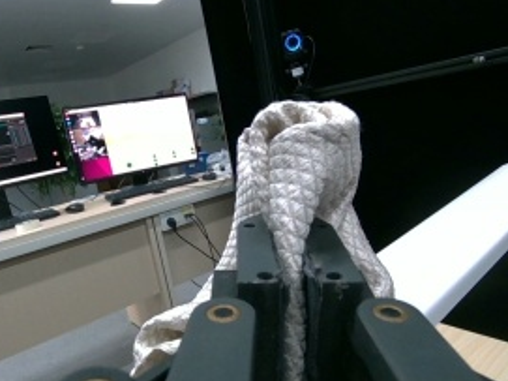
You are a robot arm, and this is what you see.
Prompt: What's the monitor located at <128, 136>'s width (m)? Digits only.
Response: 0.338

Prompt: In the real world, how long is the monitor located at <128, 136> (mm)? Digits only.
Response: 589

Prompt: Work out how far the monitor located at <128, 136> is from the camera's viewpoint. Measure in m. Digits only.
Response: 1.973

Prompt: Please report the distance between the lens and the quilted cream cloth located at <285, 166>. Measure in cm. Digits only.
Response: 10.0

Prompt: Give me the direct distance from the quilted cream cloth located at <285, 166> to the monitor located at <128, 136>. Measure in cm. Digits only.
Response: 200.3

